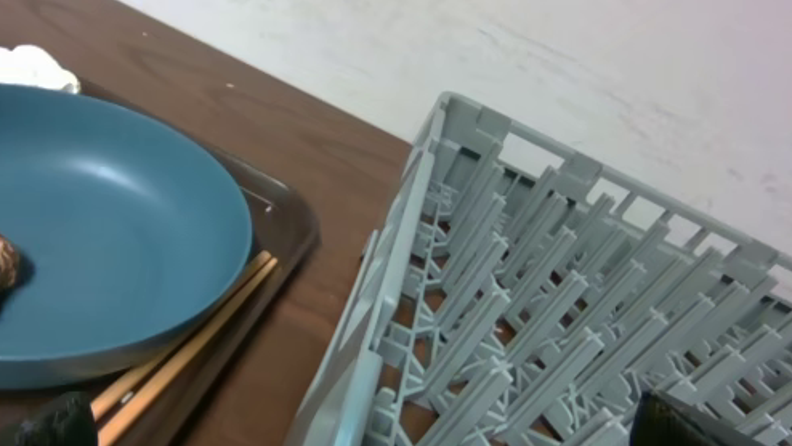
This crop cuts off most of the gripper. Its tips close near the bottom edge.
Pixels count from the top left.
In the left-right direction, the plate near column 44, row 164 is displaced from the claw by 0.198 metres to the left.
Along the tool axis, the plate near column 44, row 164 sits beyond the tool tip by 0.232 metres.
